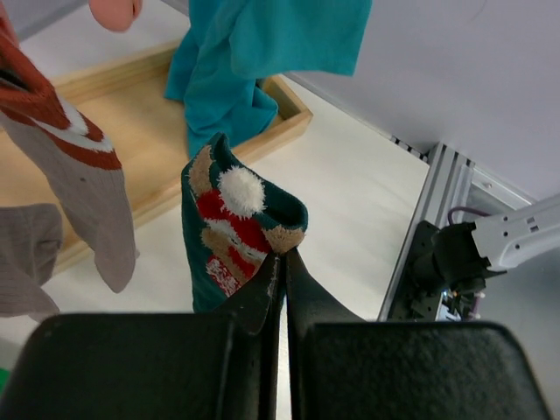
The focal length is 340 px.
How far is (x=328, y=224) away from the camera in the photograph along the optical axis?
0.555m

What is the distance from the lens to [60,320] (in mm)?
35

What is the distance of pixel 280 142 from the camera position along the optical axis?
0.565 meters

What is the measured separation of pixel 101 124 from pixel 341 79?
17.43 inches

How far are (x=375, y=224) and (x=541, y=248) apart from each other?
244mm

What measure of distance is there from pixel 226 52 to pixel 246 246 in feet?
1.118

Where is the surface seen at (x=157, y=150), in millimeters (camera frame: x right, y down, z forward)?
(-194, -92, 521)

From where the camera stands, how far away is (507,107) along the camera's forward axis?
1.957 ft

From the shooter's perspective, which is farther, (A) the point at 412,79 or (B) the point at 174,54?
(A) the point at 412,79

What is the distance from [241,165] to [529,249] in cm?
38.6

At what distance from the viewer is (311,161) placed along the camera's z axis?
23.58 inches

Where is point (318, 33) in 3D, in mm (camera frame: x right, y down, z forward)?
(33, -177, 340)

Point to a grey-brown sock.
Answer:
(87, 192)

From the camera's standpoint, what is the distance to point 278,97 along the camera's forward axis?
1.929 ft

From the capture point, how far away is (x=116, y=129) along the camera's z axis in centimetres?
51.8

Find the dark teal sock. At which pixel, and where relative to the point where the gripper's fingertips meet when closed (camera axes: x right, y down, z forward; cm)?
[232,227], offset (-2.0, -1.2, -1.0)

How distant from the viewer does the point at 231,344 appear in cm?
3.7

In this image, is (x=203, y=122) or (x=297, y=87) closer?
(x=203, y=122)

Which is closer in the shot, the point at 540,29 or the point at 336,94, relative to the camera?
the point at 540,29
